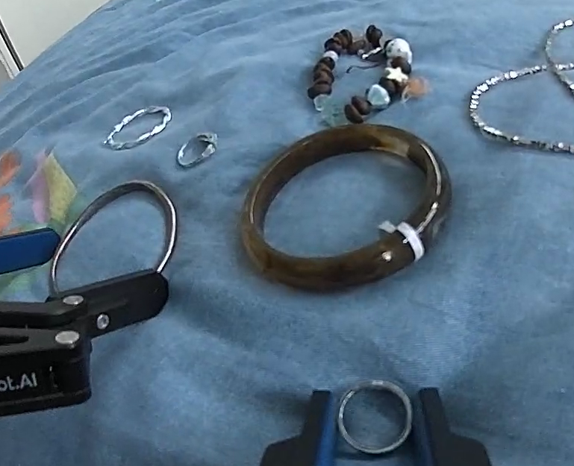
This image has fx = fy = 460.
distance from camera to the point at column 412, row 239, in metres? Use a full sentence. The point at column 412, row 239 lies at roughly 0.132 metres from the camera.
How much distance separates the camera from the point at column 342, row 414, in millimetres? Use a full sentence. The point at column 342, row 414 lies at roughly 110 millimetres from the camera.
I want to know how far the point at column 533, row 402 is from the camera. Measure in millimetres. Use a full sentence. Measured from the camera, the point at column 533, row 402 is 92 millimetres away.
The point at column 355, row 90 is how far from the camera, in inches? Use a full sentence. Seen from the camera, the point at column 355, row 90 lies at a depth of 8.1 inches.
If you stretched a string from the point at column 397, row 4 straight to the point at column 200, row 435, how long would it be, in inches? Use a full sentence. The 3D distance between the point at column 397, row 4 and the point at column 200, row 435 comes to 10.7 inches.
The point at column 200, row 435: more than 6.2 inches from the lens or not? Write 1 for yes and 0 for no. 0
